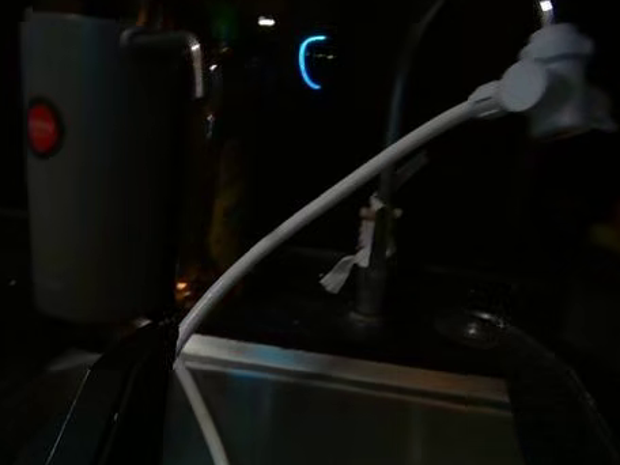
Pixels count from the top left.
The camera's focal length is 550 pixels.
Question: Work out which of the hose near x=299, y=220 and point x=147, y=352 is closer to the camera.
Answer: point x=147, y=352

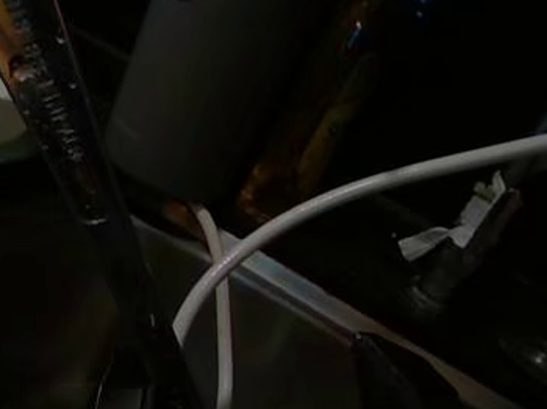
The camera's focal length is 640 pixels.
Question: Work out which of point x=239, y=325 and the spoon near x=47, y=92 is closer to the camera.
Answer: the spoon near x=47, y=92

